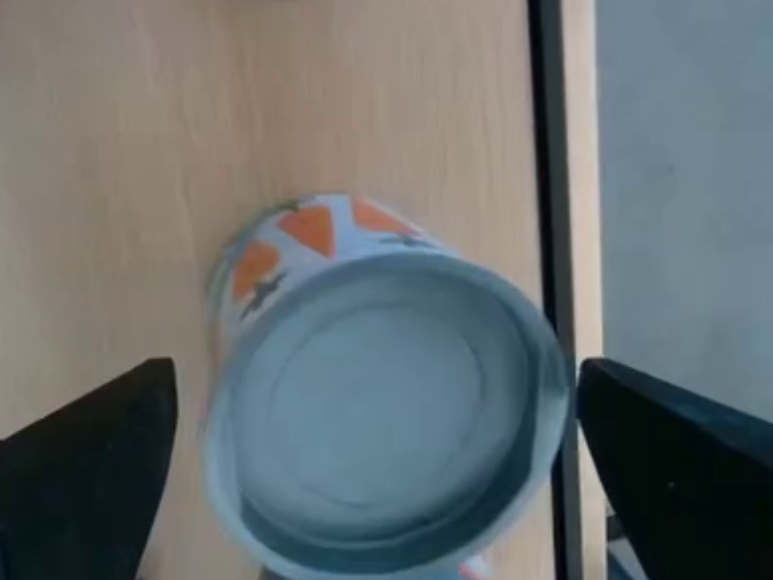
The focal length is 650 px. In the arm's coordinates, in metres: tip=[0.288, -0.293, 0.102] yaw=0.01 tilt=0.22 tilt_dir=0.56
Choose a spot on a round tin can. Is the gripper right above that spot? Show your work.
Round tin can: at (381, 407)
Where the gripper would land: (370, 356)
Gap right in the picture: about 0.002 m
Gap up in the picture: about -0.011 m
Picture right, in the arm's axes = (cos(yaw), sin(yaw)) = (cos(0.01), sin(0.01)) = (1.000, 0.010)
Picture up, in the arm's axes = (-sin(yaw), cos(yaw)) = (-0.010, 1.000)
Move = gap right * picture right + gap up * picture up = 0.002 * (1.000, 0.010) + (-0.011) * (-0.010, 1.000) = (0.002, -0.011) m
New position = tip + move = (0.288, -0.293) + (0.002, -0.011) = (0.290, -0.304) m
Length of the move = sqrt(0.002^2 + (-0.011)^2) = 0.011 m
Lined up (within 0.02 m)? 0.011 < 0.02, so yes
